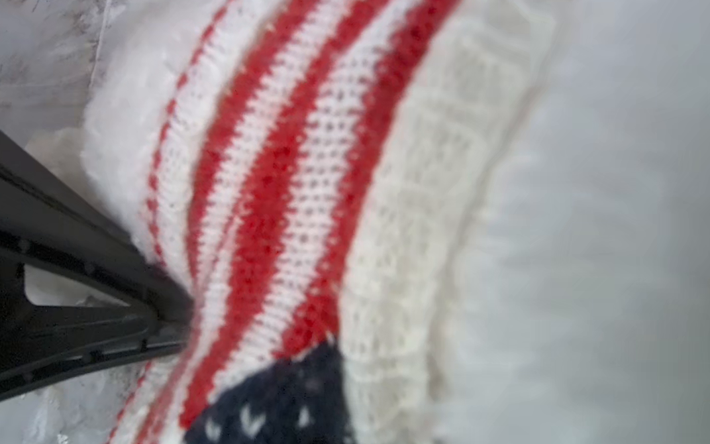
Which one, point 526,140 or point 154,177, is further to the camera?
point 154,177

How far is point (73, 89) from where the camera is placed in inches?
10.72

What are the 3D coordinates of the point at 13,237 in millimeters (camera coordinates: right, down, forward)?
(-79, 3, 88)

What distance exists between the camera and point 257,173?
0.08m

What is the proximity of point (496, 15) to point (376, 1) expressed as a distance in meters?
0.02

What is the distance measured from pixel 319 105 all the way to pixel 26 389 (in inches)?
3.99

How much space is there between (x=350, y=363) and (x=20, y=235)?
0.08 metres

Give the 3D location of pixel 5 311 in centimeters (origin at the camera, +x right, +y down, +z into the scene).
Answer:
(-9.9, 2.4, 10.7)

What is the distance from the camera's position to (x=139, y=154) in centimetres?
9.4

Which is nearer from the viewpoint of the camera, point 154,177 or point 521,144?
point 521,144

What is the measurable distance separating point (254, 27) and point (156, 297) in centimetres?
6.4

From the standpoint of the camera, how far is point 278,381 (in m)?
0.08

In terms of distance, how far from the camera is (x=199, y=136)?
8.6cm

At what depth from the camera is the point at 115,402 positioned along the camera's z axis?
15.5 cm

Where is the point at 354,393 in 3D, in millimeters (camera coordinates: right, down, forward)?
(-1, 26, 74)

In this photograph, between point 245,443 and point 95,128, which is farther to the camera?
point 95,128

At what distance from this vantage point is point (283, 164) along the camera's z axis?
79mm

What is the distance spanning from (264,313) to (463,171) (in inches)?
1.57

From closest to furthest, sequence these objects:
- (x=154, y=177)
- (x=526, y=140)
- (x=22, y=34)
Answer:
(x=526, y=140) → (x=154, y=177) → (x=22, y=34)

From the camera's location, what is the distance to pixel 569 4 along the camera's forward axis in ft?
0.25

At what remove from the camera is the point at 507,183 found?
7.0 cm

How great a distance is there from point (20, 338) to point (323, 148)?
0.10m

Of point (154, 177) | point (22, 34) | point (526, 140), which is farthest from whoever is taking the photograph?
point (22, 34)
